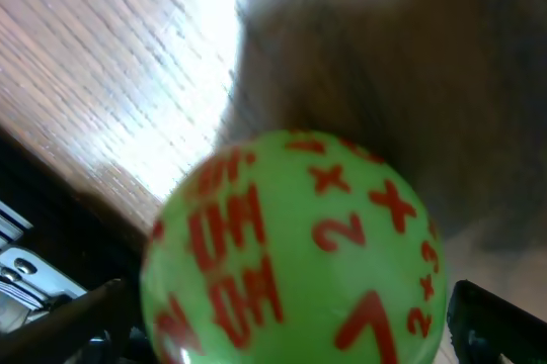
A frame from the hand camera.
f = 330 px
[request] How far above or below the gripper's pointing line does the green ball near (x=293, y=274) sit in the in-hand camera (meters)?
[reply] Up 0.032 meters
